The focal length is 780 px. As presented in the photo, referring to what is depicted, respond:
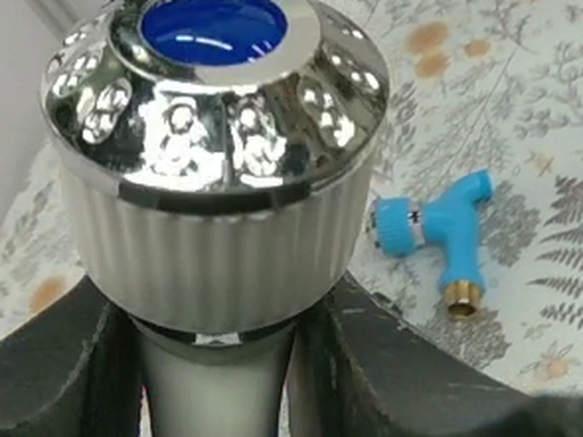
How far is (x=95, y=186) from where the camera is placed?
0.086 meters

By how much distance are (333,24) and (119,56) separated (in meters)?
0.027

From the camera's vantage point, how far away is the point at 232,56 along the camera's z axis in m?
0.089

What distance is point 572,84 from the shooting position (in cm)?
56.5

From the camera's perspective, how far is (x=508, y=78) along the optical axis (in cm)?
60.0

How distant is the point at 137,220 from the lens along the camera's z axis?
3.41 inches

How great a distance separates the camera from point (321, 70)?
0.291ft

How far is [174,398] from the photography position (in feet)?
0.368

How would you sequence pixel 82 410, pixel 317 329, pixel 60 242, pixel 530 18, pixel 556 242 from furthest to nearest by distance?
pixel 60 242 → pixel 530 18 → pixel 556 242 → pixel 317 329 → pixel 82 410

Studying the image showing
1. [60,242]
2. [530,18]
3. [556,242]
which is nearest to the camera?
[556,242]

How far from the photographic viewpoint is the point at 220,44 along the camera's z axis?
89 millimetres

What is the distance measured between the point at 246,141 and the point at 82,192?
0.069 feet

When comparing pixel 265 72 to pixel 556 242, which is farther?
pixel 556 242

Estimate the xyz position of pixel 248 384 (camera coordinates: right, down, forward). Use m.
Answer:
(-0.006, 0.023, 0.111)

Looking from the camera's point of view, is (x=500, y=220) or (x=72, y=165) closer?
(x=72, y=165)

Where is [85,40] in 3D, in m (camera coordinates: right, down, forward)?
(-0.025, -0.022, 0.091)

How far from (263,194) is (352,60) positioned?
0.070 ft

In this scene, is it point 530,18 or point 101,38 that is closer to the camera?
point 101,38

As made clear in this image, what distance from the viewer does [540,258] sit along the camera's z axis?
491 mm

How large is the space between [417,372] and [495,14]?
61.4 cm

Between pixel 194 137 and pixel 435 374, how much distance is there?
3.8 centimetres

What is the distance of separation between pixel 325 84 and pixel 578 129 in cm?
49.2

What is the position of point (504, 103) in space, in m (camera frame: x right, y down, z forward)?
(0.158, -0.087, 0.586)
